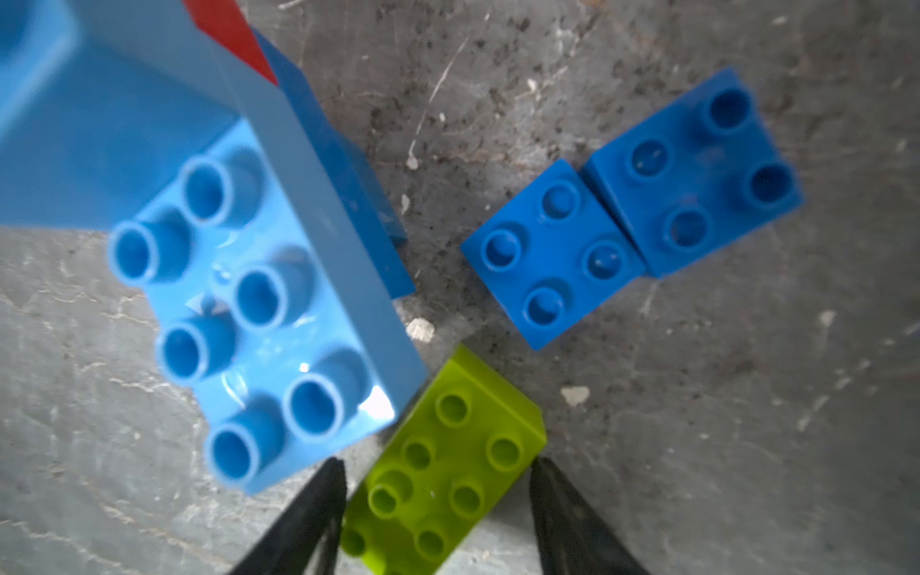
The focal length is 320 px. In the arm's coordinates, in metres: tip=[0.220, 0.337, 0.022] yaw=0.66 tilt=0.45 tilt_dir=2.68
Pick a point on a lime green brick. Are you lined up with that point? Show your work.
Lime green brick: at (471, 438)
Where the gripper would land: (446, 472)
Error right in the picture: about 0.009 m
Error up in the picture: about 0.015 m
Picture right, in the arm's axes = (cos(yaw), sin(yaw)) = (cos(0.66), sin(0.66)) = (0.790, 0.613)
Picture up, in the arm's axes = (-sin(yaw), cos(yaw)) = (-0.613, 0.790)
Move = error right * picture right + error up * picture up = 0.009 * (0.790, 0.613) + 0.015 * (-0.613, 0.790) = (-0.002, 0.017) m
Target = tip + move = (0.220, 0.337) + (-0.002, 0.017) = (0.218, 0.354) m
Distance to move = sqrt((-0.002)^2 + 0.017^2) = 0.017 m
Lined up (within 0.02 m)? 0.017 < 0.02, so yes
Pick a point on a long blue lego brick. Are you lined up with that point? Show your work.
Long blue lego brick: at (691, 180)
Where the gripper would land: (446, 472)
Error right in the picture: about 0.056 m
Error up in the picture: about 0.074 m
Picture right, in the arm's axes = (cos(yaw), sin(yaw)) = (cos(0.66), sin(0.66)) = (0.790, 0.613)
Picture up, in the arm's axes = (-sin(yaw), cos(yaw)) = (-0.613, 0.790)
Move = error right * picture right + error up * picture up = 0.056 * (0.790, 0.613) + 0.074 * (-0.613, 0.790) = (-0.001, 0.093) m
Target = tip + move = (0.220, 0.337) + (-0.001, 0.093) = (0.219, 0.430) m
Distance to move = sqrt((-0.001)^2 + 0.093^2) = 0.093 m
Lined up (within 0.02 m)? 0.093 >= 0.02, so no
